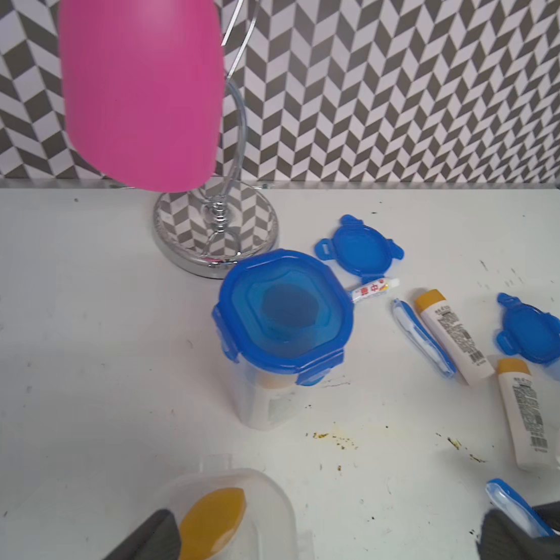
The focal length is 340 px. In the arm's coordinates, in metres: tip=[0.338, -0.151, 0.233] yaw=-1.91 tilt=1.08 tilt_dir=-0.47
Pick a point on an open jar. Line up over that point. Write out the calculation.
Open jar: at (272, 499)
Spot straight below the gripper: (249, 555)
Error right in the picture ≈ 0.016 m
Error up in the picture ≈ 0.039 m
Picture right, in the arm's axes = (cos(yaw), sin(yaw)) = (cos(-1.91), sin(-1.91)) = (-0.333, -0.943)
Picture up, in the arm's axes = (-sin(yaw), cos(yaw)) = (0.943, -0.333)
Move = error right * picture right + error up * picture up = 0.016 * (-0.333, -0.943) + 0.039 * (0.943, -0.333) = (0.031, -0.028) m
New position = tip + move = (0.338, -0.151) + (0.031, -0.028) = (0.369, -0.179) m
Distance to move = sqrt(0.031^2 + (-0.028)^2) = 0.042 m
Lined up before moving (within 0.02 m)? 0.042 >= 0.02, so no
